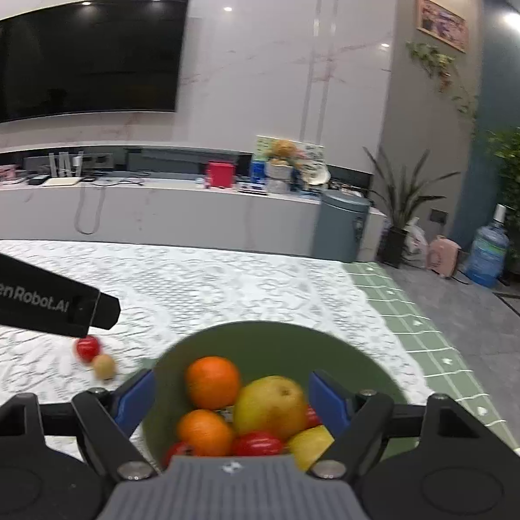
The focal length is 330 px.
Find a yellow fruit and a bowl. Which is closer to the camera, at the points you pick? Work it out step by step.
Yellow fruit: pixel (271, 404), depth ≈ 23.3 cm
Bowl: pixel (263, 349), depth ≈ 29.4 cm
Comparison: 23.3 < 29.4
Closer to the camera: yellow fruit
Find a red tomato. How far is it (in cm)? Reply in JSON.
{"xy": [256, 442], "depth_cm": 21.1}
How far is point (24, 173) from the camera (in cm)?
164.7
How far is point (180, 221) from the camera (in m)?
1.626
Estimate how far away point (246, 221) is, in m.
1.649
